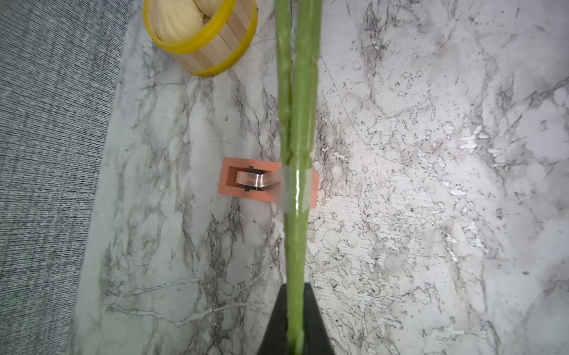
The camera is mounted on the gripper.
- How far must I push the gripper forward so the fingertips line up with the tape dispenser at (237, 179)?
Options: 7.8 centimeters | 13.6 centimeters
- 13.6 centimeters
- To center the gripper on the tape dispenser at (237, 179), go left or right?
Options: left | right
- left
